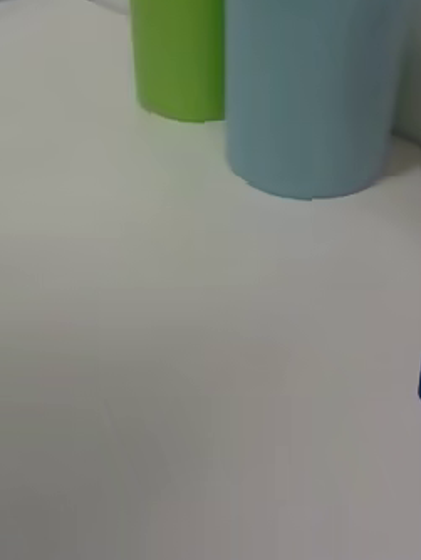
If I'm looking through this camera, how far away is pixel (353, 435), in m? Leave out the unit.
0.397
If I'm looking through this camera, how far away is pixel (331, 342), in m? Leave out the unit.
0.452
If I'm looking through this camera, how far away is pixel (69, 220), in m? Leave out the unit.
0.556
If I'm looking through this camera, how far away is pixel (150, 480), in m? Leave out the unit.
0.372
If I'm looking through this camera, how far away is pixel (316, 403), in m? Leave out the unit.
0.414
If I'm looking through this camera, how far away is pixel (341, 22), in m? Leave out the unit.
0.478
